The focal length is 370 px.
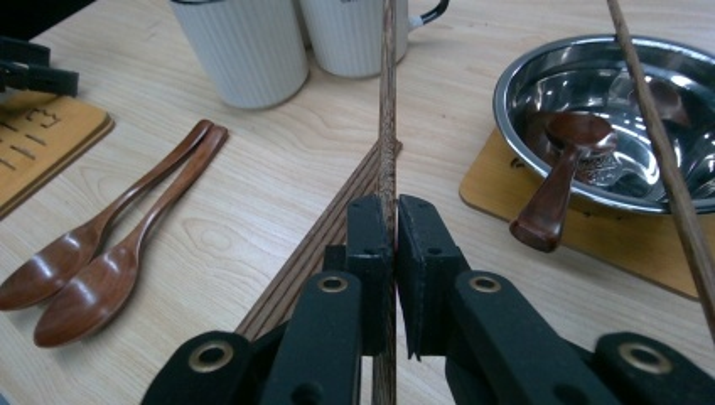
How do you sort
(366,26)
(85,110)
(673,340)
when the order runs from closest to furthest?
(673,340), (366,26), (85,110)

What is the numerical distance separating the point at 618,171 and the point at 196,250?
0.270 m

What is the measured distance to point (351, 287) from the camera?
0.069 meters

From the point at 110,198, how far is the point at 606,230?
1.107 ft

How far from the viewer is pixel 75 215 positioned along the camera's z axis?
0.275m

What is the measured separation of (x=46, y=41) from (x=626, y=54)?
606 millimetres

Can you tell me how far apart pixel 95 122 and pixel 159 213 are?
0.480ft

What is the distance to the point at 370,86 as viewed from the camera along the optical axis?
311 mm

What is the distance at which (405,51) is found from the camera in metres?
0.323

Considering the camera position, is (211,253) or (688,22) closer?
(211,253)

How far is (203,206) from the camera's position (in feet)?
0.854

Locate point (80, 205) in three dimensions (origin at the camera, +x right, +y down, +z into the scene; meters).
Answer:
(-0.213, 0.002, 0.280)

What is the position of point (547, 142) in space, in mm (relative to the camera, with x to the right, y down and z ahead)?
(115, -36, 219)

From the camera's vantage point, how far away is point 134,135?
0.319m

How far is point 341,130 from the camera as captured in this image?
0.934 ft

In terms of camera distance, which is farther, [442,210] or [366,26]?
[366,26]

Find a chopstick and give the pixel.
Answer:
(388,102)

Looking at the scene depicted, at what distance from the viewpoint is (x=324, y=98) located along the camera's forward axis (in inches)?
12.20
